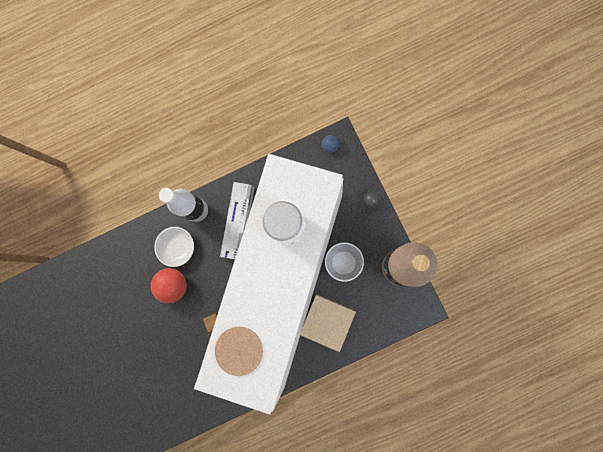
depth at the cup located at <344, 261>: 1.25 metres
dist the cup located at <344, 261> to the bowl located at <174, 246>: 0.43 metres
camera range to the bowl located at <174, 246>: 1.28 metres
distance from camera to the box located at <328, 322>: 1.17 metres
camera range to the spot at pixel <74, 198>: 2.03 metres
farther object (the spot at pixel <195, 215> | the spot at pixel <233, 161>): The spot at pixel <233, 161>
